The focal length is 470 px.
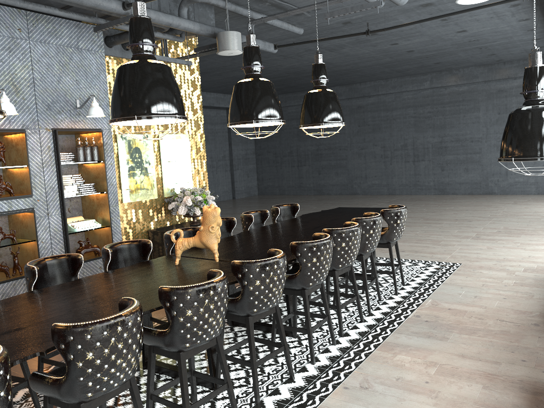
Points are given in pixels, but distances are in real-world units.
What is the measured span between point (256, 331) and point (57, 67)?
4.29 metres

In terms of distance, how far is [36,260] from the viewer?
156 inches

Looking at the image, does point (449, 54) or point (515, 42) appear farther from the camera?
point (449, 54)

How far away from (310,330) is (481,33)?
9.56 metres

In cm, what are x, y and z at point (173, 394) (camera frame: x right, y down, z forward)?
(-78, 156, 375)

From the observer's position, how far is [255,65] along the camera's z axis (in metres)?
4.79

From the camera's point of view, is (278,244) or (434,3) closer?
(278,244)

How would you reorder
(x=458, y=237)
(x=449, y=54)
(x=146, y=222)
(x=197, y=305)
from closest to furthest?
1. (x=197, y=305)
2. (x=146, y=222)
3. (x=458, y=237)
4. (x=449, y=54)

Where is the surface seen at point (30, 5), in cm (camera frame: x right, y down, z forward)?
(-254, -204, 495)

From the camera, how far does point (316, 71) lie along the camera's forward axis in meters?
6.01

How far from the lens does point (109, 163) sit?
271 inches

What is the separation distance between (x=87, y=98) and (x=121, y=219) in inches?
75.7

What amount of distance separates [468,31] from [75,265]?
1002 centimetres

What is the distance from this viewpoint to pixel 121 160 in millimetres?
7330

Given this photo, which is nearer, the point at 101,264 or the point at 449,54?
the point at 101,264

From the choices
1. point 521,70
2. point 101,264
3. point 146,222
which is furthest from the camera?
point 521,70

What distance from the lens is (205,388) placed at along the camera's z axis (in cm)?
382

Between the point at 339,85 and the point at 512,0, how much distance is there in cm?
1262

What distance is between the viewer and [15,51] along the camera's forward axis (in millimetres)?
5749

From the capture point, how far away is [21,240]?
5.90m

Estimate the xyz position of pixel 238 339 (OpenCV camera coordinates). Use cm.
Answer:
(-34, 143, 479)

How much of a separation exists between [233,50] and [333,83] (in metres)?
11.9

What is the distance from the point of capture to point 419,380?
3744mm
